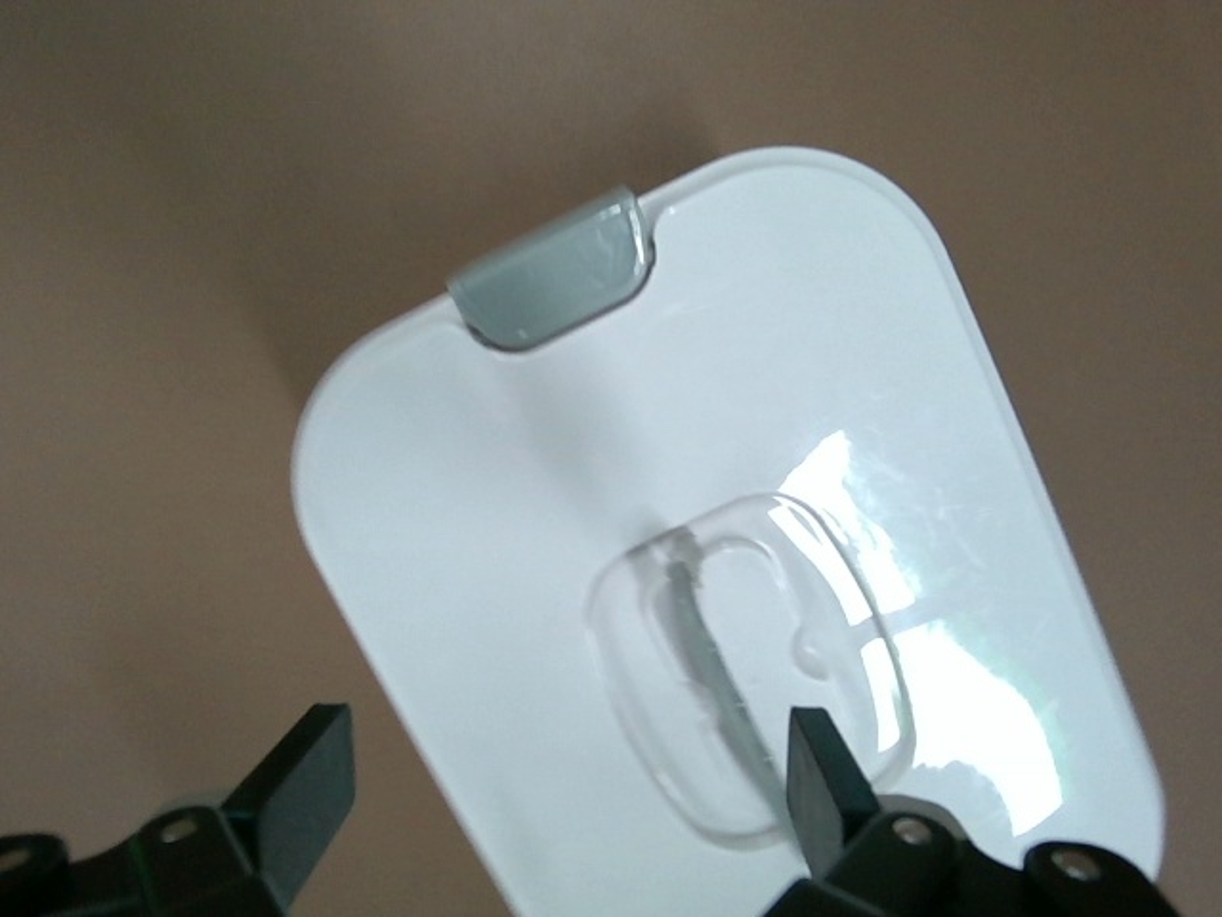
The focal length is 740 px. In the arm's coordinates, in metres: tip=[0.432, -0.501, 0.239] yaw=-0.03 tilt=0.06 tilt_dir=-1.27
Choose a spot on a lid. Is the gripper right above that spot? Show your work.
Lid: pixel (613, 533)
Spot straight below the gripper: (582, 610)
Offset right in the image ≈ 0.011 m
Offset up in the image ≈ 0.026 m
Image right, in the arm's axes = (cos(yaw), sin(yaw)) = (cos(-0.03), sin(-0.03)) = (1.000, -0.030)
Image up, in the arm's axes = (-sin(yaw), cos(yaw)) = (0.030, 1.000)
Move = offset right × image right + offset up × image up = 0.011 × (1.000, -0.030) + 0.026 × (0.030, 1.000) = (0.012, 0.026) m
Target = tip + move = (0.432, -0.501) + (0.012, 0.026) = (0.444, -0.475) m
Distance to move = √(0.012² + 0.026²) = 0.029 m
Lined up (within 0.02 m)? 0.029 ≥ 0.02, so no
